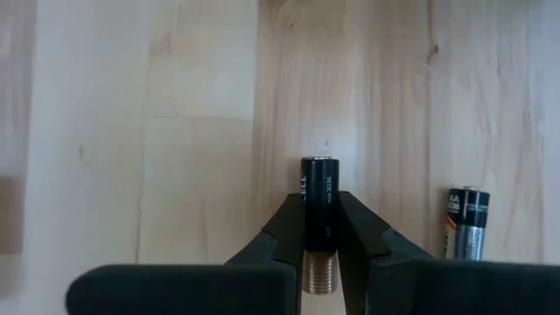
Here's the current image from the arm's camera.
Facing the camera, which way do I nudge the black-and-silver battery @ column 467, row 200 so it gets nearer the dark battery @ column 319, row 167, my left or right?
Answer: right
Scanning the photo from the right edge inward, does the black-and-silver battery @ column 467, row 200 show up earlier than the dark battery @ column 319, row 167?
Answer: yes
